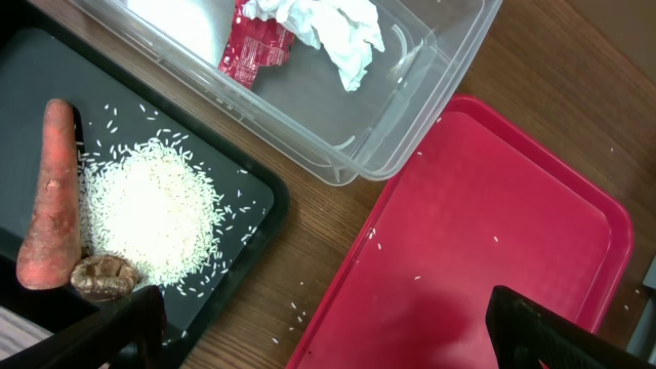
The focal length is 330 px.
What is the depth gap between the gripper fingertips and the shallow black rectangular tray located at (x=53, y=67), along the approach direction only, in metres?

0.214 m.

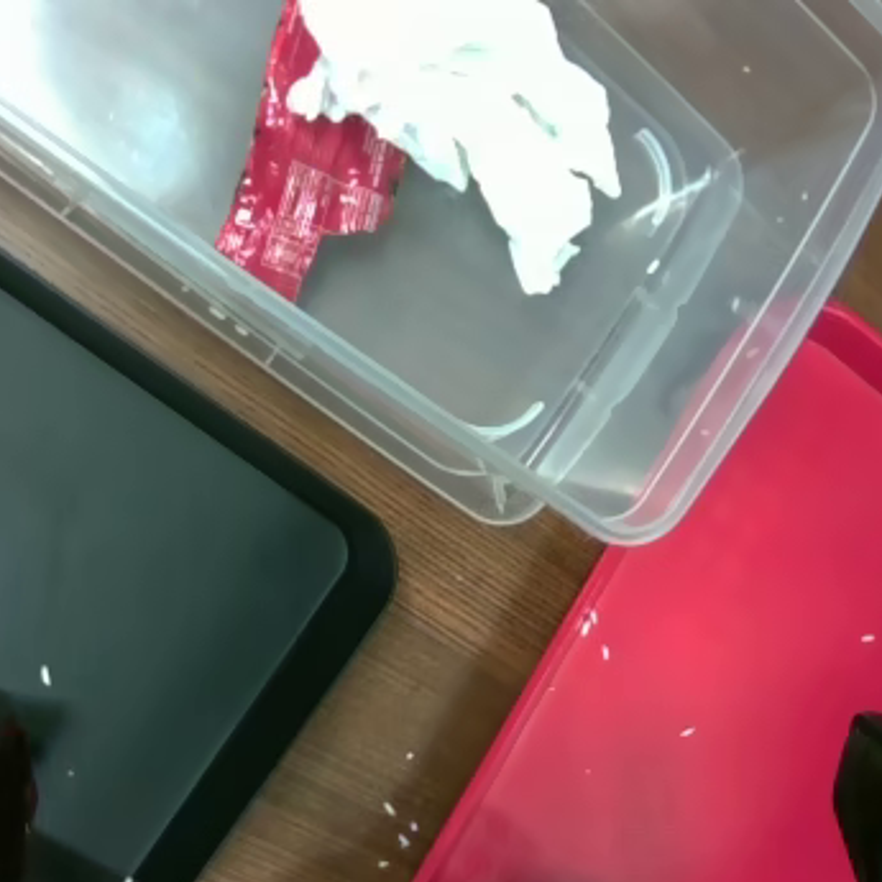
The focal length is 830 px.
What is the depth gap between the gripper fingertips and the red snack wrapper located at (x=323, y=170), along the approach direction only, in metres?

0.230 m.

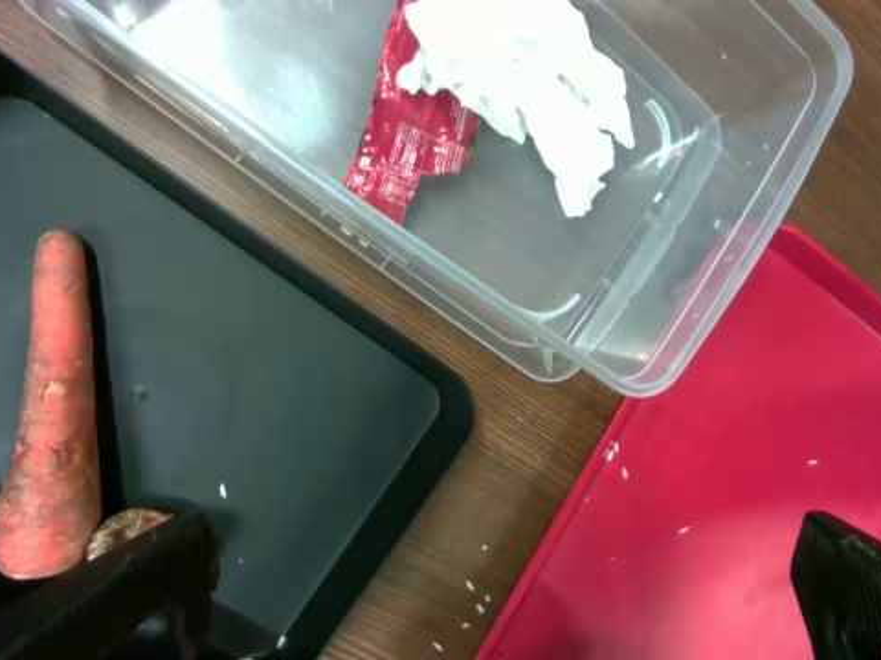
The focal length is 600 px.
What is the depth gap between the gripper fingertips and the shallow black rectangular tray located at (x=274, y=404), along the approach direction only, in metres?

0.177 m.

